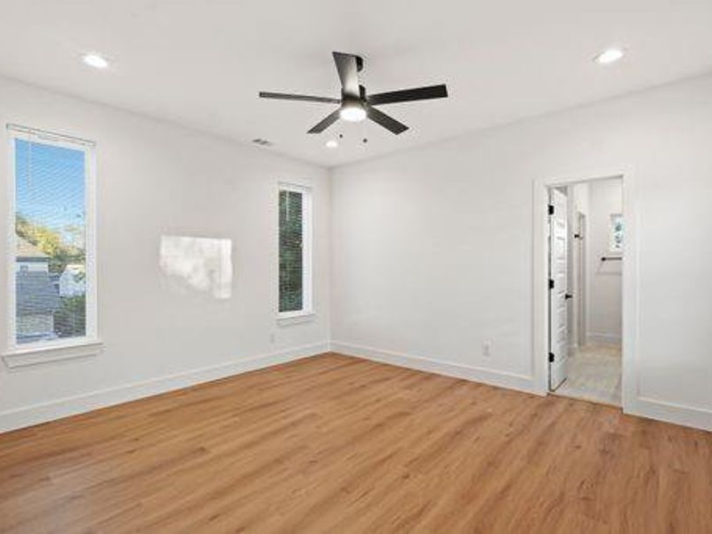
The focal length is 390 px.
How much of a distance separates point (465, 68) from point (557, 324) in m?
2.79

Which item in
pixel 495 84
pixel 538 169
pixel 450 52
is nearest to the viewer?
pixel 450 52

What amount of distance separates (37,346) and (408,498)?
3.24 metres

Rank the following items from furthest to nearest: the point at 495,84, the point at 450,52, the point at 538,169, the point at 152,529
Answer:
the point at 538,169 > the point at 495,84 > the point at 450,52 > the point at 152,529

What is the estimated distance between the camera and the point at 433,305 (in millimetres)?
4796

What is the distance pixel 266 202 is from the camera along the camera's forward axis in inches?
200

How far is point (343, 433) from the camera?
10.1ft

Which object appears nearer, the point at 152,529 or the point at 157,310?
the point at 152,529

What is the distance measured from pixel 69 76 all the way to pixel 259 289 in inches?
112

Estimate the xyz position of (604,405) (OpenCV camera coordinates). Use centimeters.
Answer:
(233, 130, 361)

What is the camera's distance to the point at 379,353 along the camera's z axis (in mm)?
5324

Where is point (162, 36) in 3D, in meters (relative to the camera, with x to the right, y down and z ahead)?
(-1.27, -1.52, 2.54)

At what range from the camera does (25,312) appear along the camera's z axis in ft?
10.6

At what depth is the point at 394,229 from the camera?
5.21m

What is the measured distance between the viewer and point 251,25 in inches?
96.1

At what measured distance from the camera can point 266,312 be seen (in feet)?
16.7

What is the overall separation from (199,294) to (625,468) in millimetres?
4117

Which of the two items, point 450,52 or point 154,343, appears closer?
point 450,52

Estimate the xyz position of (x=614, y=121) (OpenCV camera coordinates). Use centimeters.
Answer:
(233, -131, 347)

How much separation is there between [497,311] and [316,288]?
8.64ft

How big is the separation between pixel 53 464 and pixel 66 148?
2615 millimetres

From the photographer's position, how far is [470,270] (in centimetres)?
447

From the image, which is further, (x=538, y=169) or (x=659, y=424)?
(x=538, y=169)
